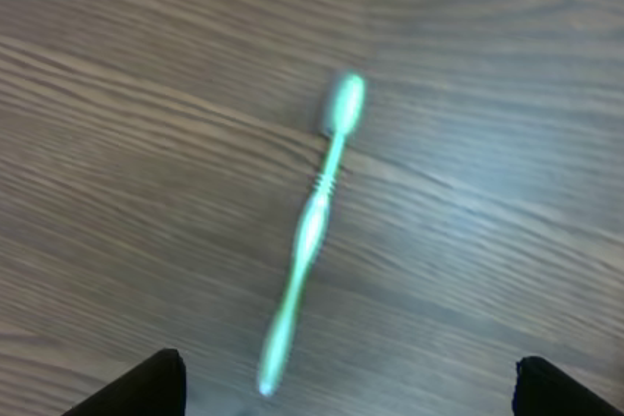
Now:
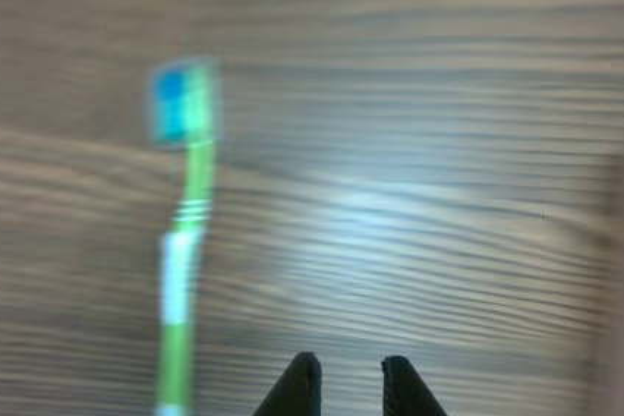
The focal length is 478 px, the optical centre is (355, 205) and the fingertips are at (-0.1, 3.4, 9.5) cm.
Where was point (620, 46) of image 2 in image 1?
out of view
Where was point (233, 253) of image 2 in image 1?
[367, 225]
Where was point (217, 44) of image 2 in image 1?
[385, 62]
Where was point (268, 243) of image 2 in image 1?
[396, 224]
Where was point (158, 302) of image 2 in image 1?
[296, 245]
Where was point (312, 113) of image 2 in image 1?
[449, 129]
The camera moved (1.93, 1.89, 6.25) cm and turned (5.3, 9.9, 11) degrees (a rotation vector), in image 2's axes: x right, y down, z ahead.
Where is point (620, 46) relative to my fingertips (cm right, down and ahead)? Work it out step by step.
Match in image 1: out of view, so can't triangulate
Depth by eye ≈ 24.9 cm
Right of the camera ≈ 14.0 cm
Down from the camera ≈ -8.4 cm
From the fingertips = (right, down, depth) - fingertips = (14.0, -8.4, 24.9) - (-0.1, 3.4, 9.5) = (14.1, -11.8, 15.4) cm
Between the fingers? no
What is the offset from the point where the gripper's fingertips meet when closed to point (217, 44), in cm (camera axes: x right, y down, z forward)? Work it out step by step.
Match in image 1: (385, 62)
Lens distortion: small
Corrected for the turn = (385, 62) rotated by (-5.3, -9.9, -11) degrees = (280, 113)
Shift in y = 113 - 44 = 69 px
Pixels from centre = 113 - 205 = -92 px
Depth = (focal length · move down - pixels from centre · move ahead) / shift = (478 · 1.89 - (-92) · 6.25) / 69 = (903.42 - (-575)) / 69 = 1478.42 / 69 = 21.4 cm
Right of the camera = (x - centre x) · depth / focal length = (217 - 355) · 21.4 / 478 = -6.2 cm
Down from the camera = (y - centre y) · depth / focal length = (44 - 205) · 21.4 / 478 = -7.2 cm
From the fingertips = (right, down, depth) - fingertips = (-6.2, -7.2, 21.4) - (-0.1, 3.4, 9.5) = (-6.1, -10.6, 11.9) cm
Between the fingers? no
